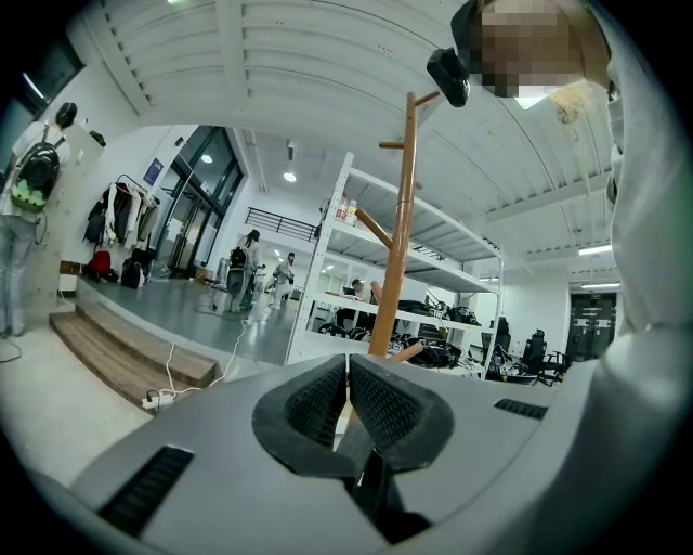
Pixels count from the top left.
For this photo, is point column 383, row 234 or point column 300, row 175 closer to the camera?
[A] point column 383, row 234
[B] point column 300, row 175
Answer: A
For this photo, is point column 271, row 247 or point column 467, row 215 closer to the camera?
[A] point column 467, row 215
[B] point column 271, row 247
Answer: A
For this photo, is point column 376, row 256 or point column 298, row 336 closer to the camera?
[A] point column 376, row 256
[B] point column 298, row 336
Answer: B
Is point column 369, row 178 in excess of 4 feet from the lens?
[A] No
[B] Yes
Answer: A
Estimate, in the real 3D scene, the distance from point column 383, row 234 to point column 271, row 247.
[A] 3 feet
[B] 23 feet
[C] 11 feet
[D] 5 feet
Answer: B
